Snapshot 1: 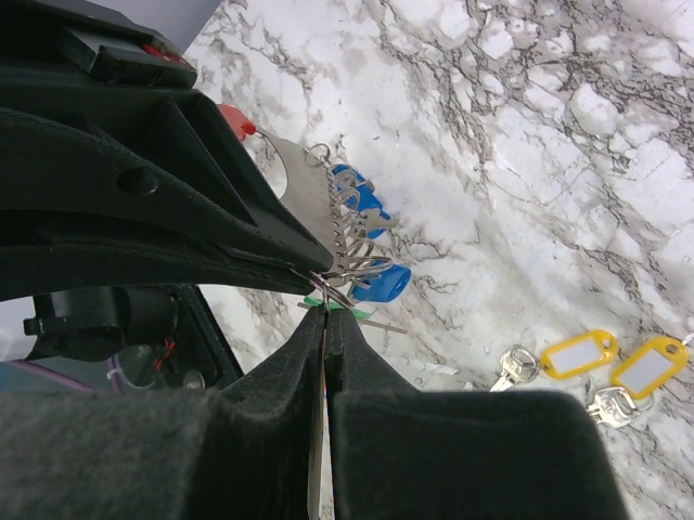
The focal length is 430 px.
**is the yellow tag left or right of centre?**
right

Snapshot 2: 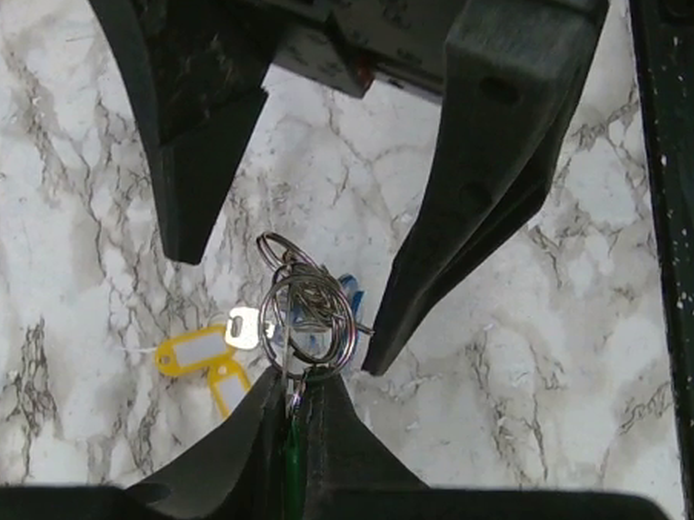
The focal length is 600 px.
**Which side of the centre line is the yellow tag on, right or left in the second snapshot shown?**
left

